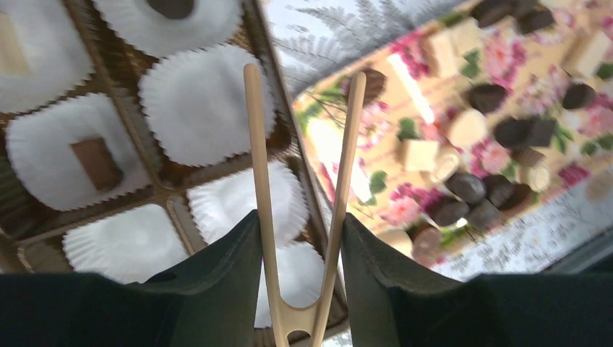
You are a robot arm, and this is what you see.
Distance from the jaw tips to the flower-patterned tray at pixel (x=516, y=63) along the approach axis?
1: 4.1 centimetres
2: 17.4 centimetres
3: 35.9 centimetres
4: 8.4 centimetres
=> 2
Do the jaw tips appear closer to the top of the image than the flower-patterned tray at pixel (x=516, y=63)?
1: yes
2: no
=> 2
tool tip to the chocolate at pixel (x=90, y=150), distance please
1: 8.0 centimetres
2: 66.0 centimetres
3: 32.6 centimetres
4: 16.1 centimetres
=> 4
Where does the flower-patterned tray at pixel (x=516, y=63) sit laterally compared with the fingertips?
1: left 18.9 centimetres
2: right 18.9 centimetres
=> 2
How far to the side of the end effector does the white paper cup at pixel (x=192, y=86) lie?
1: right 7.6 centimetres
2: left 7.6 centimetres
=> 2
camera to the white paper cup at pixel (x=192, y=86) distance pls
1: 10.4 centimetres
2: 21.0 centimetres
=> 2
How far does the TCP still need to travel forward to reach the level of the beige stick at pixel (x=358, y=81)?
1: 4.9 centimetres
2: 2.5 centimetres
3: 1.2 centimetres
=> 2
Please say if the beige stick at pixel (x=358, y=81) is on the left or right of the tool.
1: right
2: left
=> 1
